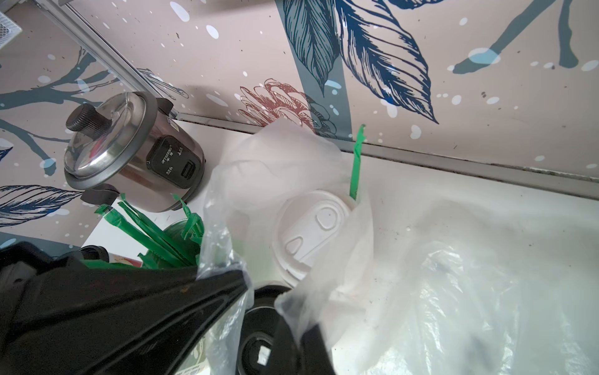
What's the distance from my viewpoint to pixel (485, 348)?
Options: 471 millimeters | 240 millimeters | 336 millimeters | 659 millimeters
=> 240 millimeters
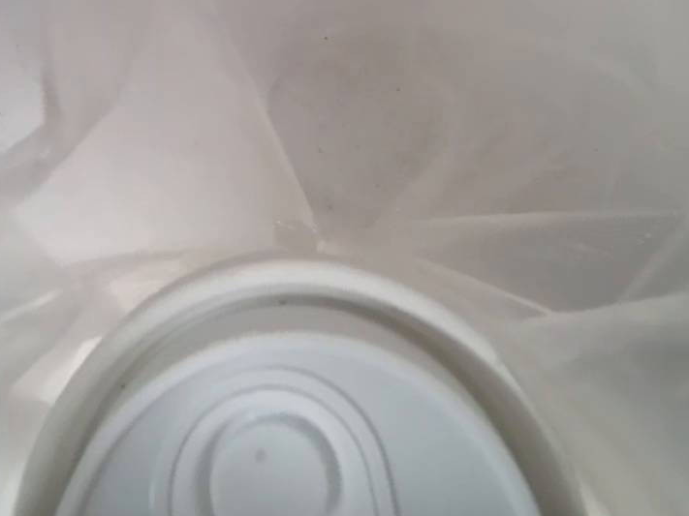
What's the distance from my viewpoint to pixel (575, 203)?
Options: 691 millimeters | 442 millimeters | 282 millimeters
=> 282 millimeters
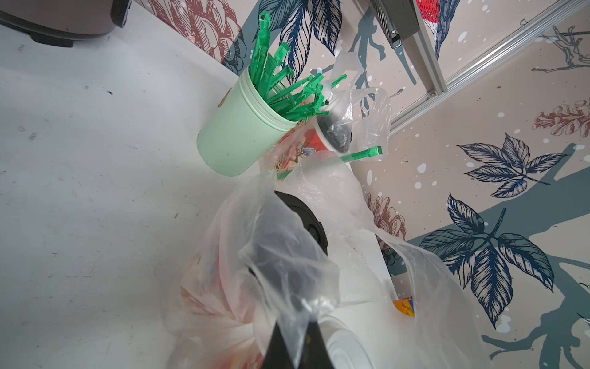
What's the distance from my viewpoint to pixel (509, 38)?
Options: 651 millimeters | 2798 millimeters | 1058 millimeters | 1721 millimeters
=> 651 millimeters
